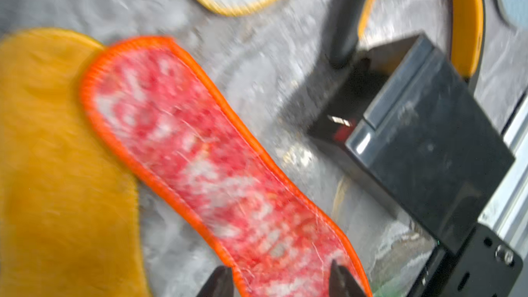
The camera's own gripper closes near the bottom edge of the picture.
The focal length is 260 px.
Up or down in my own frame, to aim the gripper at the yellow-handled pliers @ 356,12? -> up
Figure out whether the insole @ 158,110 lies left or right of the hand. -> left
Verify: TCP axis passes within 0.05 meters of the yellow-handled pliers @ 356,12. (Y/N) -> N
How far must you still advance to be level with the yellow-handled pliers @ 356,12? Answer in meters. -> 0.097 meters
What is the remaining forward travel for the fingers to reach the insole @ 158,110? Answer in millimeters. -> 60 millimeters
